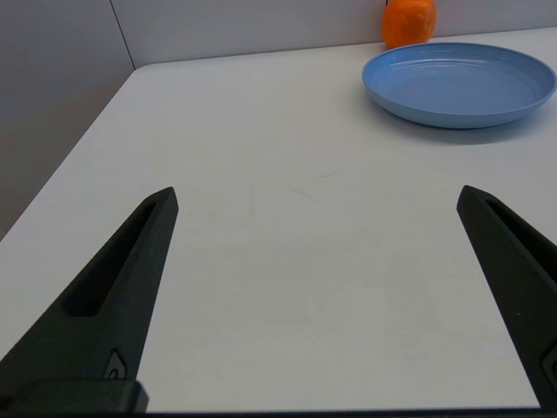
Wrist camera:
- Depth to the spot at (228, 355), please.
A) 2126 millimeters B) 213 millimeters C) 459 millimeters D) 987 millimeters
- B)
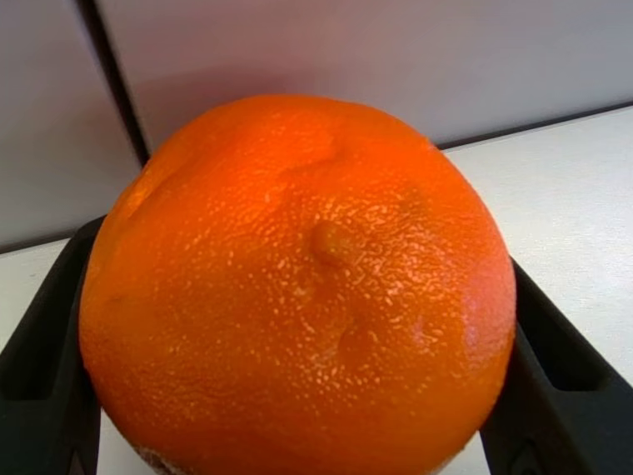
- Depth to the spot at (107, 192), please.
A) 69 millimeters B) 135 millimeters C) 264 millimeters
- B)
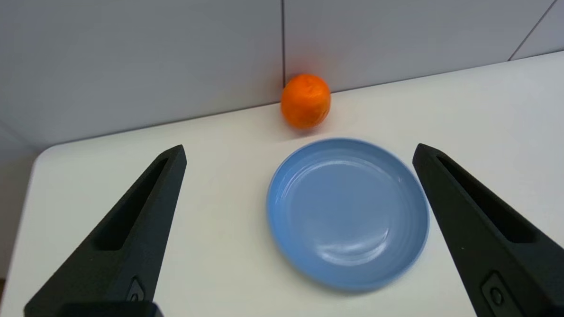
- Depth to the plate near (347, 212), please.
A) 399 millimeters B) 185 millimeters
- A)
